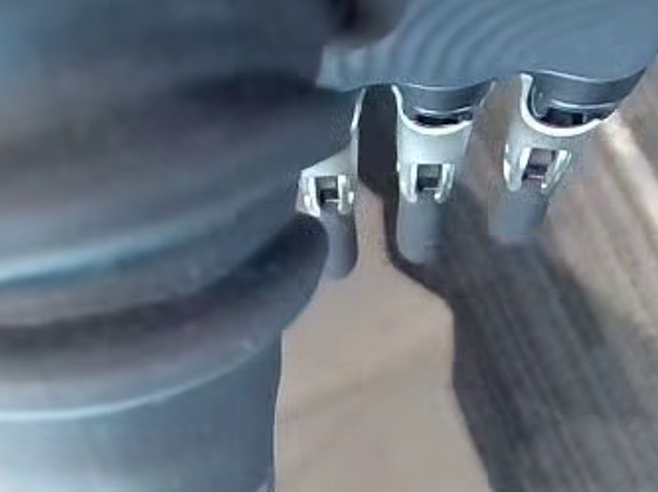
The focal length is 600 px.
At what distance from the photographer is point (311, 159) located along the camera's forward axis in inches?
2.67

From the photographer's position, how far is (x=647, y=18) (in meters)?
0.09

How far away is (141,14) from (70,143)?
0.01 meters

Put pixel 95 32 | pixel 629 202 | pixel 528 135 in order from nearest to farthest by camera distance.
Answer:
1. pixel 95 32
2. pixel 528 135
3. pixel 629 202

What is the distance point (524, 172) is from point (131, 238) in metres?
0.11

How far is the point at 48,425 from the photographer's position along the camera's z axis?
0.210ft

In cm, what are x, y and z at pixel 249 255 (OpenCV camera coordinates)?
(-0.9, 0.1, 6.7)

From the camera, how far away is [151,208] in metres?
0.06

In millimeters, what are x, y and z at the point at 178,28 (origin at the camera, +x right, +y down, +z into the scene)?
(-12, -18, 51)

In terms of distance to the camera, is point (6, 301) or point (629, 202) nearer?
point (6, 301)

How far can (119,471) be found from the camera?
0.226 ft

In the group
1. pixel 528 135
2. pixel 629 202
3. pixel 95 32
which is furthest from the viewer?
pixel 629 202

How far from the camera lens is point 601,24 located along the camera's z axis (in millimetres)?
84

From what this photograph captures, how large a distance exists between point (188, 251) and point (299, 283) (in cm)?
1.6

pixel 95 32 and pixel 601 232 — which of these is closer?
pixel 95 32

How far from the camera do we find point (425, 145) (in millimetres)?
147

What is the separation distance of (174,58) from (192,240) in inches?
0.67

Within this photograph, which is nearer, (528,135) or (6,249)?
(6,249)

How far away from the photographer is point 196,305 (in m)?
0.06

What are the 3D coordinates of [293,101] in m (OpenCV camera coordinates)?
(-0.004, -0.015, 0.062)

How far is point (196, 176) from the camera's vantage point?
56 mm

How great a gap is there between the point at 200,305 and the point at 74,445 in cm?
2.2
